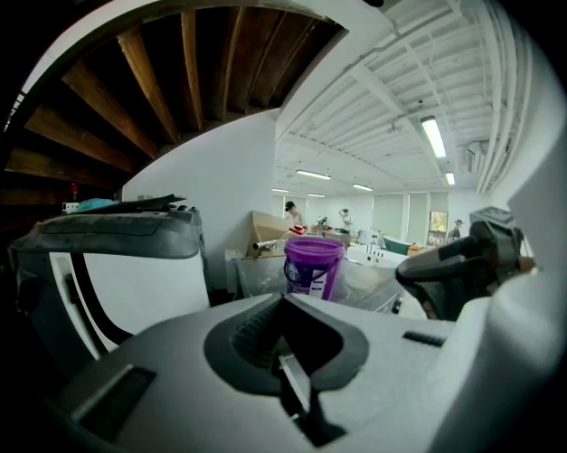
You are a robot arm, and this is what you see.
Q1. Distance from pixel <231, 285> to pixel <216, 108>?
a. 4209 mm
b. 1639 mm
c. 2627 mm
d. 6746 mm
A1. b

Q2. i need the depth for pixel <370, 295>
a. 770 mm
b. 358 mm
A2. b

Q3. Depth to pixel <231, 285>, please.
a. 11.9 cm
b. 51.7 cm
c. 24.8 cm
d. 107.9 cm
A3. d

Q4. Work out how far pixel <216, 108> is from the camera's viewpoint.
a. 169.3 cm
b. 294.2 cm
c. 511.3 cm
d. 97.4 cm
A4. d

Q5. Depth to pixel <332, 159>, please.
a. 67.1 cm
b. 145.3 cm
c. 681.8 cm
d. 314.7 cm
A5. d

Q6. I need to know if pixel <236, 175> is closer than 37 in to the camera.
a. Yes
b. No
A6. b

